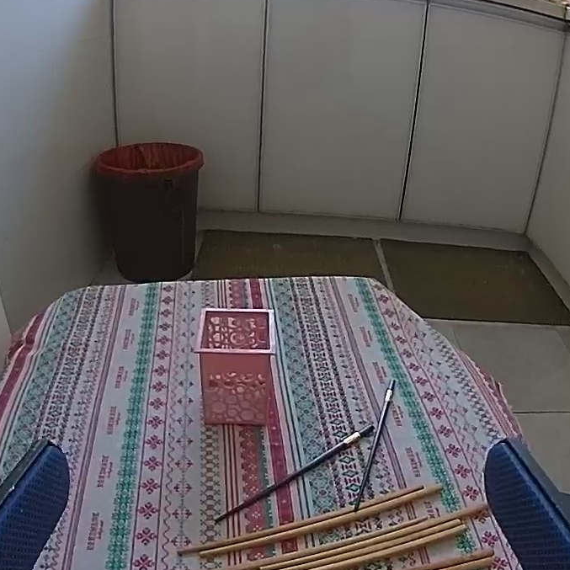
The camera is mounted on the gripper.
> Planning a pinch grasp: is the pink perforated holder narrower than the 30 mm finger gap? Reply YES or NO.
NO.
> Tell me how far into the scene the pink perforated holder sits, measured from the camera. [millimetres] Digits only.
516
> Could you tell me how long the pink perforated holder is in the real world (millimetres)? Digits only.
121
